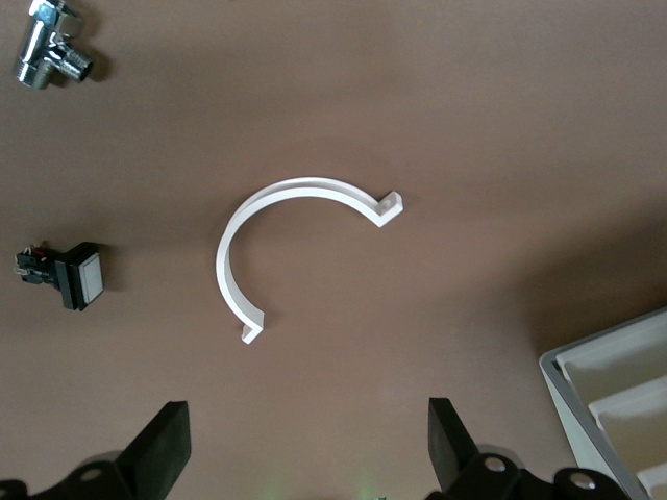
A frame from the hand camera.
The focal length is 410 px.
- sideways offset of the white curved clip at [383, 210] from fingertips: 4.7 cm right
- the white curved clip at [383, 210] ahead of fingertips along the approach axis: 17.1 cm
